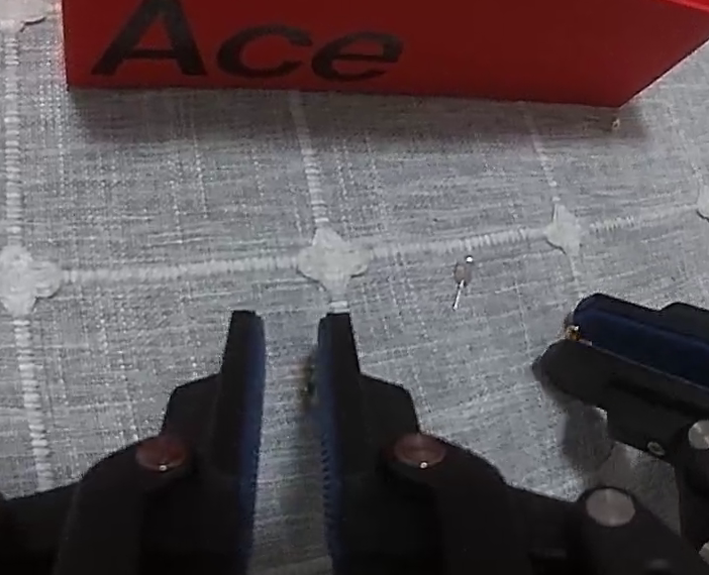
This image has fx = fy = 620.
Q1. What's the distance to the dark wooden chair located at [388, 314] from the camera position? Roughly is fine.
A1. No dark wooden chair visible.

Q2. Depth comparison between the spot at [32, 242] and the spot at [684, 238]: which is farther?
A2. The spot at [684, 238].

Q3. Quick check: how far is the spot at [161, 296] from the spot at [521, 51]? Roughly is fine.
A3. 4 inches.

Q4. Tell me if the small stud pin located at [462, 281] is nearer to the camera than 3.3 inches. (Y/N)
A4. N.

